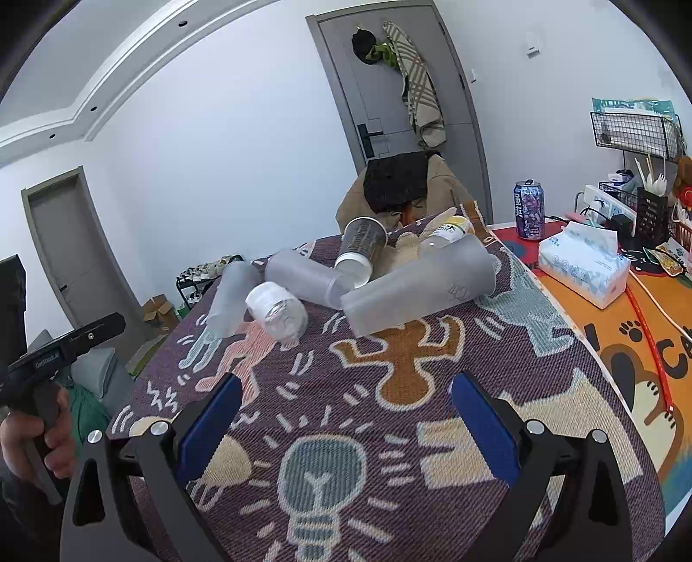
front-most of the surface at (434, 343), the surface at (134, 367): the surface at (434, 343)
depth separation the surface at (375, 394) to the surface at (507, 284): 3 inches
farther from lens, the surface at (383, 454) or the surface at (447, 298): the surface at (447, 298)
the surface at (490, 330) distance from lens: 11 inches
